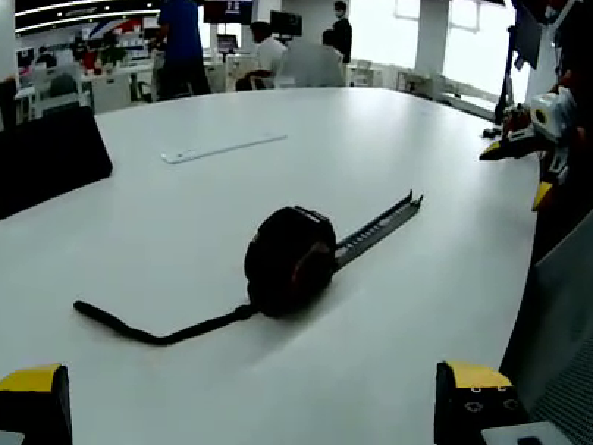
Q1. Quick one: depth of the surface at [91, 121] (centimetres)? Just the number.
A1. 45.7

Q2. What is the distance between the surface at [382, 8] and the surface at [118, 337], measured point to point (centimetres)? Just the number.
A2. 656.9

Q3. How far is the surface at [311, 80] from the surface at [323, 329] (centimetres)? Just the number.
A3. 180.4

